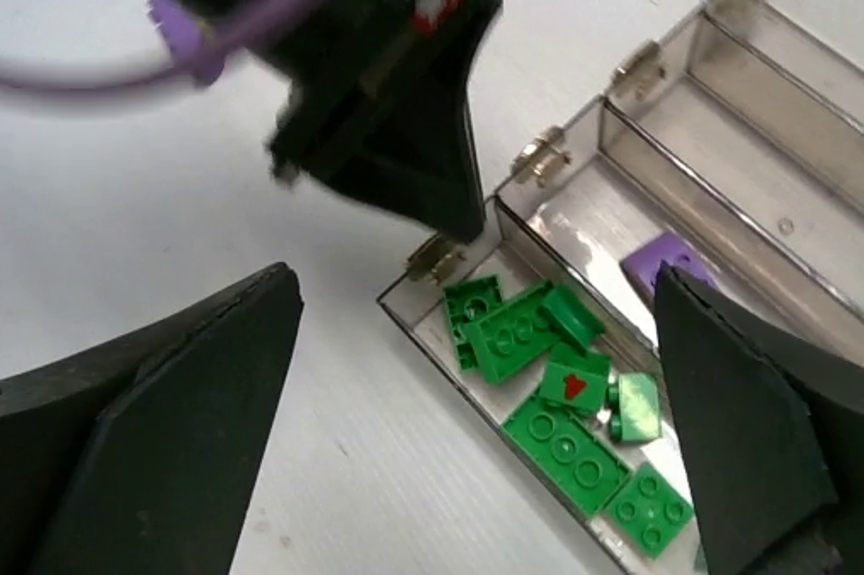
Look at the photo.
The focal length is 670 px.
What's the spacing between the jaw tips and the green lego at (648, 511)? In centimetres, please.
~22.6 cm.
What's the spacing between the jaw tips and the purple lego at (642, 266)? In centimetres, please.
~23.1 cm.
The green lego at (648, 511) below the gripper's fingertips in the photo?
Yes.
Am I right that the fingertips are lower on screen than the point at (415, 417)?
No.
